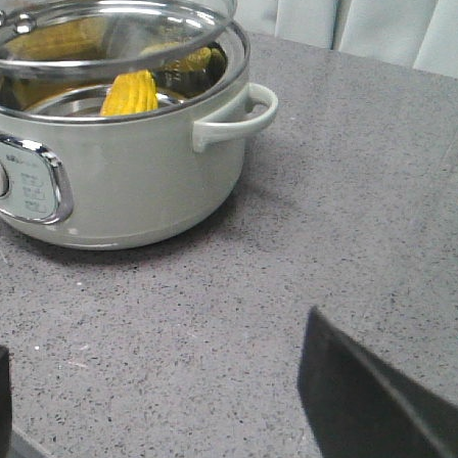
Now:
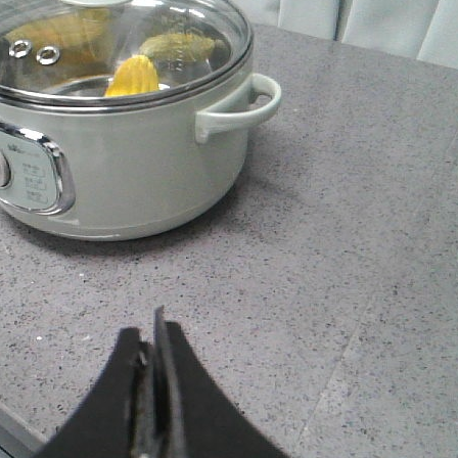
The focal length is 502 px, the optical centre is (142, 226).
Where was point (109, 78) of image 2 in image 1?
[107, 88]
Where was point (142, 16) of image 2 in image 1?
[139, 25]
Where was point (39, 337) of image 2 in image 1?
[37, 347]
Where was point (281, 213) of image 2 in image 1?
[279, 221]
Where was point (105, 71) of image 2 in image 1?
[103, 80]
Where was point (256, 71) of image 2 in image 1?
[252, 80]
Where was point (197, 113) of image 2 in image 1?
[195, 123]
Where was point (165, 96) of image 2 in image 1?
[162, 106]
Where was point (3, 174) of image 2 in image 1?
[1, 184]
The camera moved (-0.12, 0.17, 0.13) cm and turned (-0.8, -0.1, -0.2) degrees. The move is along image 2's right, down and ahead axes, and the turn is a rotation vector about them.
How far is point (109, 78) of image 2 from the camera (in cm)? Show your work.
Match in image 1: (107, 88)
Lens distortion: small
Corrected for the turn = (107, 88) rotated by (0.8, 0.1, 0.2) degrees = (108, 80)
Parallax in y = 80 - 78 = 2 px, too small to triangulate
Depth by eye ≈ 51.5 cm
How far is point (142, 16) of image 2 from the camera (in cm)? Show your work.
Match in image 1: (139, 25)
Lens distortion: small
Corrected for the turn = (139, 25) rotated by (0.8, 0.1, 0.2) degrees = (141, 17)
Parallax in x = 141 - 142 = -1 px, too small to triangulate
Depth by eye ≈ 48.7 cm
